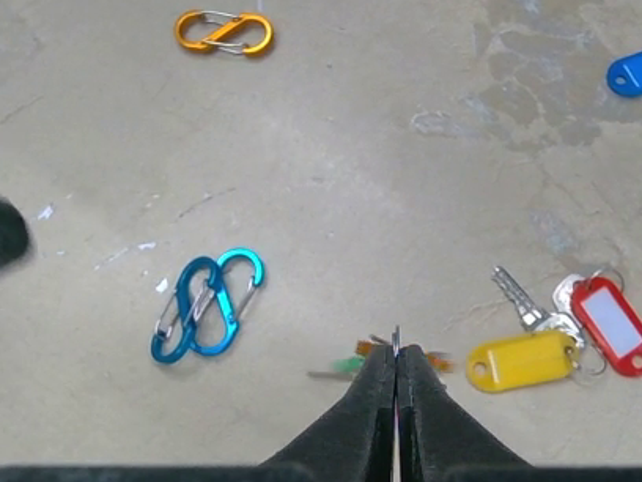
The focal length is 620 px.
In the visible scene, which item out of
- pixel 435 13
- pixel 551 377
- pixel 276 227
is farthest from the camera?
pixel 435 13

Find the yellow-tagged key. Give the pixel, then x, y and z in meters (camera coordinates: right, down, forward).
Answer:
(521, 361), at (0.087, 0.052, 0.259)

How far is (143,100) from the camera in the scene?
1.092 feet

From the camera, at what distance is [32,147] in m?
0.333

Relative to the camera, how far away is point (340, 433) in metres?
0.089

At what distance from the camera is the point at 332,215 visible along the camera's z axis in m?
0.299

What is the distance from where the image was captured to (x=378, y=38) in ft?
1.070

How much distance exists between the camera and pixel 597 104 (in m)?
0.297

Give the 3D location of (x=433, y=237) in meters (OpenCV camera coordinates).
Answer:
(0.053, -0.002, 0.288)

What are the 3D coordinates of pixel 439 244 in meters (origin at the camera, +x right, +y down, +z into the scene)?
(0.056, 0.002, 0.286)

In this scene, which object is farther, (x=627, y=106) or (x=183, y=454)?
(x=627, y=106)

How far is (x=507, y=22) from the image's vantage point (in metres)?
0.319

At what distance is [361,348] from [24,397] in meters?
0.154

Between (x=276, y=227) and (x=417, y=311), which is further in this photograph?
(x=276, y=227)

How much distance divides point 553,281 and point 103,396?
21.1 cm

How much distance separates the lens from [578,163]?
289mm

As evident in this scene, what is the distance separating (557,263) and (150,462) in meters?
0.203

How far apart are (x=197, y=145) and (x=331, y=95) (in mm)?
71
